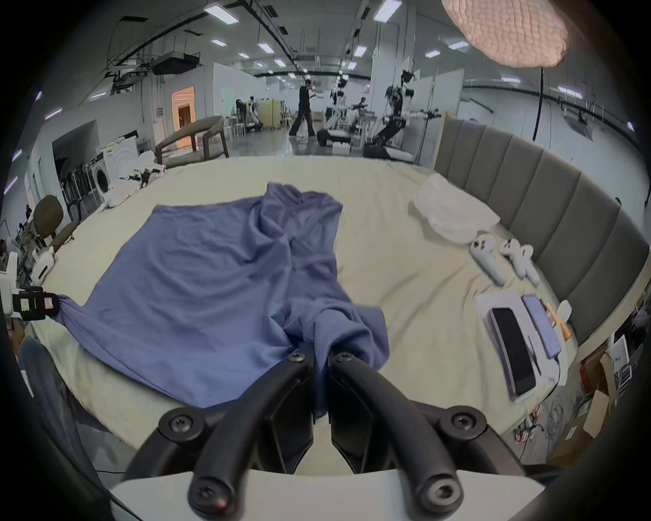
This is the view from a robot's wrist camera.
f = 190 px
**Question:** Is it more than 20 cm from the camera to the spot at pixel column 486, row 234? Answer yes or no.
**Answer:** yes

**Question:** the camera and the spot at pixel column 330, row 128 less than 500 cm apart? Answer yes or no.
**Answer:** yes

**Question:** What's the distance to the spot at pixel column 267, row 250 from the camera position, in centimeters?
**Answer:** roughly 30.8 cm

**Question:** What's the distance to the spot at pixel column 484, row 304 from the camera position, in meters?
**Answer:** roughly 0.270 m

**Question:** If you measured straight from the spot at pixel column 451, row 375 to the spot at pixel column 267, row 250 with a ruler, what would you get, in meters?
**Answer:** roughly 0.331 m

